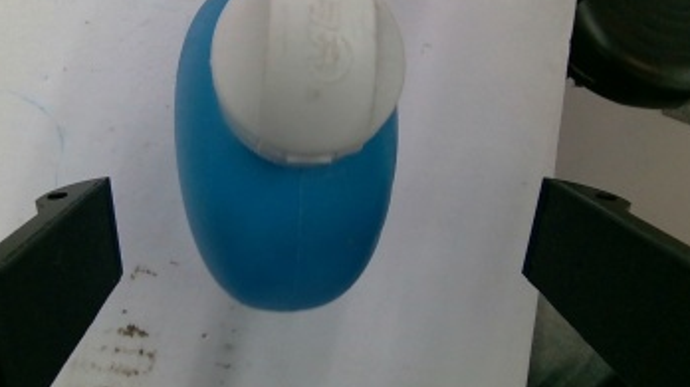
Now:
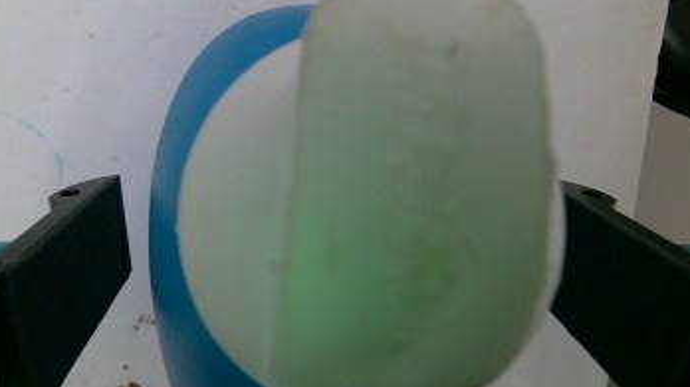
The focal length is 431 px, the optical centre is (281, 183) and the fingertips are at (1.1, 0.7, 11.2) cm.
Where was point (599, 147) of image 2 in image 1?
[525, 115]
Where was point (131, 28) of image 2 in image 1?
[122, 16]
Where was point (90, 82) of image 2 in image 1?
[86, 63]
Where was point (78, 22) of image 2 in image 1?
[74, 10]
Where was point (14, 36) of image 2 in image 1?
[17, 23]
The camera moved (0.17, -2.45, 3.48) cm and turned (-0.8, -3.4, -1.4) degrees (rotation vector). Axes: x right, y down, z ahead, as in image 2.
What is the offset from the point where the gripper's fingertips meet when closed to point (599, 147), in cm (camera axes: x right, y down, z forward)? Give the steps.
In image 1: (525, 115)
Lens distortion: small
Corrected for the turn = (525, 115) rotated by (0.8, 3.4, 1.4) degrees = (562, 113)
Disparity in x = 562 - 599 = -37 px
Pixels from centre = 562 - 281 = 281 px
Depth = (focal length * move right - pixels from centre * move ahead) / disparity = (431 * 0.17 - 281 * 3.48) / (-37) = (73.27 - 977.88) / (-37) = -904.61 / (-37) = 24.4 cm
Right of the camera ~ 18.2 cm
Down from the camera ~ -2.1 cm
From the fingertips = (right, down, depth) - fingertips = (18.2, -2.1, 24.4) - (1.1, 0.7, 11.2) = (17.1, -2.8, 13.2) cm
Between the fingers? no
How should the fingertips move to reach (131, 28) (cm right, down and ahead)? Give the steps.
In image 1: (122, 16)
Lens distortion: small
Corrected for the turn = (122, 16) rotated by (0.8, 3.4, 1.4) degrees = (154, 9)
Disparity in x = 154 - 131 = 23 px
Pixels from centre = 154 - 281 = -127 px
Depth = (focal length * move right - pixels from centre * move ahead) / disparity = (431 * 0.17 - (-127) * 3.48) / 23 = (73.27 - (-441.96)) / 23 = 515.23 / 23 = 22.4 cm
Right of the camera = (x - centre x) * depth / focal length = (131 - 281) * 22.4 / 431 = -7.8 cm
Down from the camera = (y - centre y) * depth / focal length = (28 - 183) * 22.4 / 431 = -8.1 cm
From the fingertips = (right, down, depth) - fingertips = (-7.8, -8.1, 22.4) - (1.1, 0.7, 11.2) = (-8.9, -8.8, 11.2) cm
Between the fingers? no
